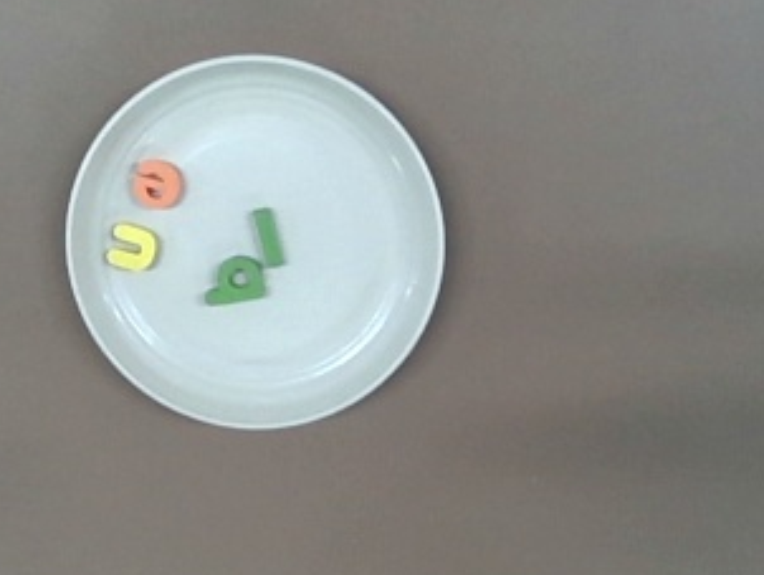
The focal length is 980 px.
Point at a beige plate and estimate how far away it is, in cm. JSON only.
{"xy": [345, 350], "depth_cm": 54.3}
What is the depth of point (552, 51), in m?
0.508
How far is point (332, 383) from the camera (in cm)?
54.4
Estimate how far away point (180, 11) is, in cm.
50.8
